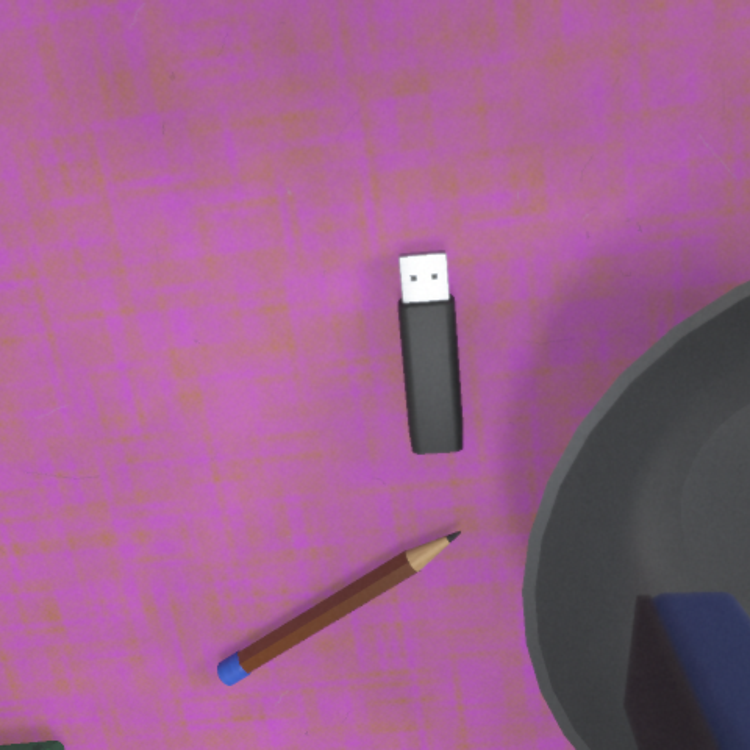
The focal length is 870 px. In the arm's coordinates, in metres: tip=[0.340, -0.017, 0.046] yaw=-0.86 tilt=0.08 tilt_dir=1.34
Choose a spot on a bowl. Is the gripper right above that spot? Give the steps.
Bowl: pixel (722, 497)
Where the gripper would land: (372, 311)
Gap right in the picture ≈ 0.096 m
Gap up in the picture ≈ -0.052 m
Picture right, in the arm's axes = (cos(yaw), sin(yaw)) = (cos(-0.86), sin(-0.86)) = (0.652, -0.758)
Picture up, in the arm's axes = (-sin(yaw), cos(yaw)) = (0.758, 0.652)
Move = gap right × picture right + gap up × picture up = 0.096 × (0.652, -0.758) + (-0.052) × (0.758, 0.652) = (0.023, -0.107) m
Target = tip + move = (0.340, -0.017) + (0.023, -0.107) = (0.363, -0.124) m
Length of the move = √(0.023² + (-0.107)²) = 0.109 m
Lined up (within 0.02 m)? 0.109 ≥ 0.02, so no
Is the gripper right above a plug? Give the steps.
Plug: pixel (430, 353)
Where the gripper would land: (372, 311)
Gap right in the picture ≈ 0.015 m
Gap up in the picture ≈ -0.009 m
Picture right, in the arm's axes = (cos(yaw), sin(yaw)) = (cos(-0.86), sin(-0.86)) = (0.652, -0.758)
Picture up, in the arm's axes = (-sin(yaw), cos(yaw)) = (0.758, 0.652)
Move = gap right × picture right + gap up × picture up = 0.015 × (0.652, -0.758) + (-0.009) × (0.758, 0.652) = (0.003, -0.017) m
Target = tip + move = (0.340, -0.017) + (0.003, -0.017) = (0.343, -0.034) m
Length of the move = √(0.003² + (-0.017)²) = 0.017 m
Lined up (within 0.02 m)? 0.017 < 0.02, so yes
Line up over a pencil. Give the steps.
Pencil: pixel (330, 610)
Where the gripper would land: (372, 311)
Gap right in the picture ≈ -0.014 m
Gap up in the picture ≈ -0.088 m
Picture right, in the arm's axes = (cos(yaw), sin(yaw)) = (cos(-0.86), sin(-0.86)) = (0.652, -0.758)
Picture up, in the arm's axes = (-sin(yaw), cos(yaw)) = (0.758, 0.652)
Move = gap right × picture right + gap up × picture up = -0.014 × (0.652, -0.758) + (-0.088) × (0.758, 0.652) = (-0.076, -0.047) m
Target = tip + move = (0.340, -0.017) + (-0.076, -0.047) = (0.264, -0.064) m
Length of the move = √((-0.076)² + (-0.047)²) = 0.089 m
Lined up already (within 0.02 m)? 0.089 ≥ 0.02, so no
